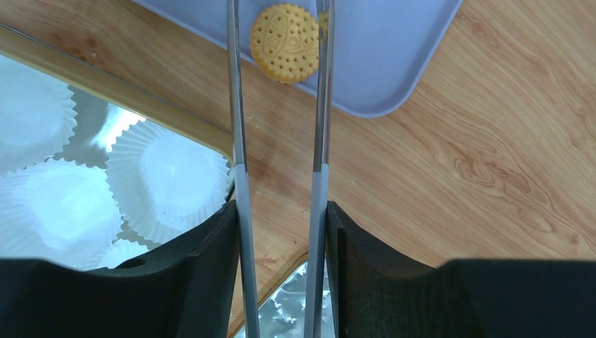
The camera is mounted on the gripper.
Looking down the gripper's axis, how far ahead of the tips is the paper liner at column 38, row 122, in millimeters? About 62 mm.
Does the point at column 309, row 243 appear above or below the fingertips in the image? In the image, the point at column 309, row 243 is below the fingertips.
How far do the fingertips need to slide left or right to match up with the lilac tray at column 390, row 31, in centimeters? Estimate: 7.1 cm right.
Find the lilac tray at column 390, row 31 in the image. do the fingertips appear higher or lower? The fingertips are lower in the image.
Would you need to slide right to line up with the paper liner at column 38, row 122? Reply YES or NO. NO
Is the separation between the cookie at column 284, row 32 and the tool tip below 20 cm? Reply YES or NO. YES
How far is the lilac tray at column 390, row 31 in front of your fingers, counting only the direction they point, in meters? That'd be 0.123 m.
